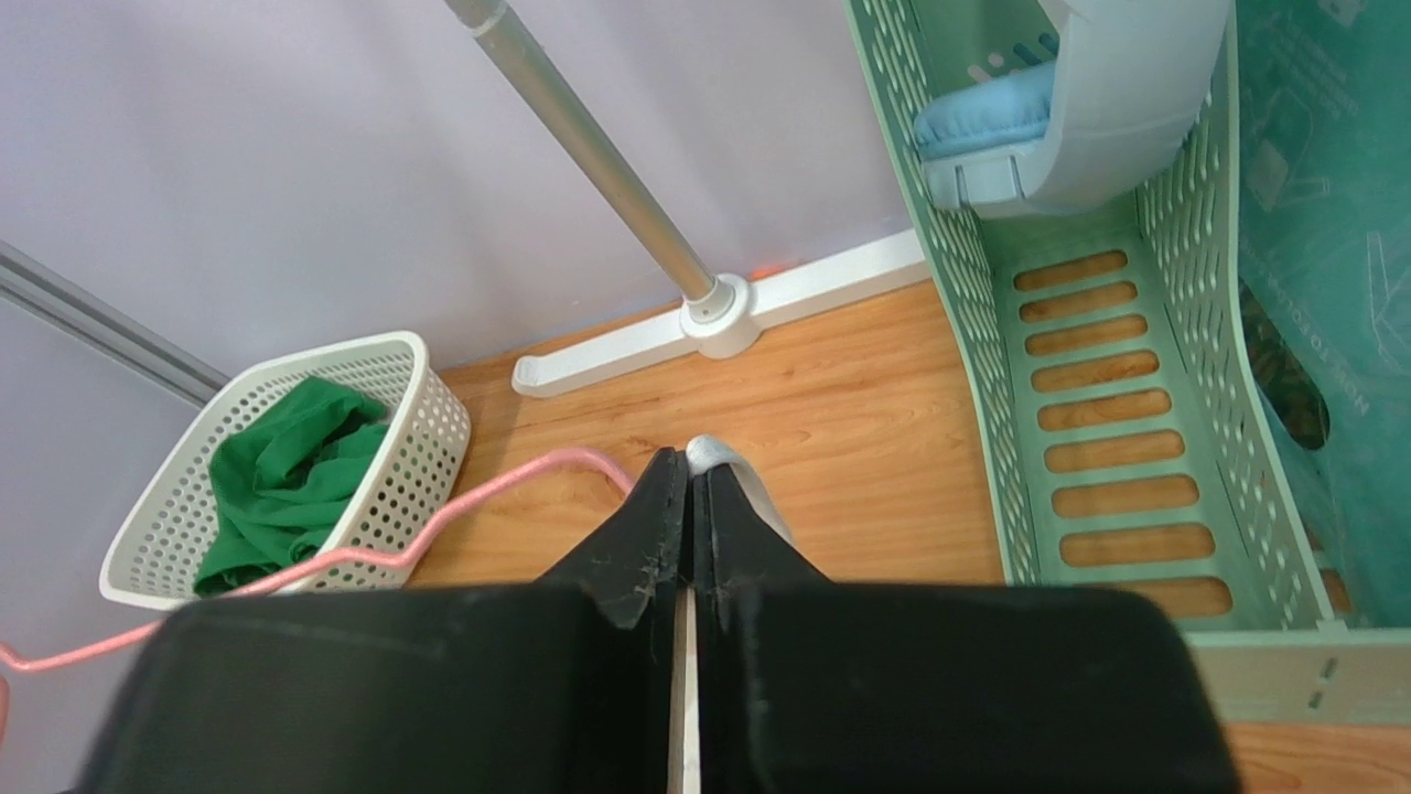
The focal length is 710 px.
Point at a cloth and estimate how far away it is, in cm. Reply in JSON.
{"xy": [992, 114], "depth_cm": 24.7}
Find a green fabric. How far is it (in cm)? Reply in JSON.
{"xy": [291, 464], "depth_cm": 59.7}
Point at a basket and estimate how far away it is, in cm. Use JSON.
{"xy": [379, 365], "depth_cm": 62.5}
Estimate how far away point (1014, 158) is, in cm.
24.5
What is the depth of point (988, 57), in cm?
32.6
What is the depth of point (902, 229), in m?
0.500
